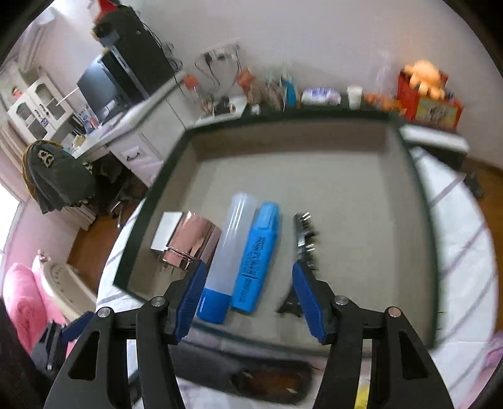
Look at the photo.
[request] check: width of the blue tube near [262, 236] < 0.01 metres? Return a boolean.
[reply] False
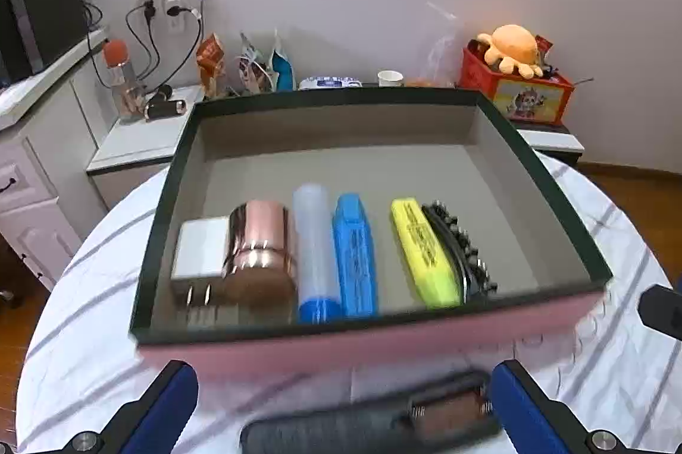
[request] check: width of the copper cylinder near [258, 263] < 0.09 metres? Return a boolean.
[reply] True
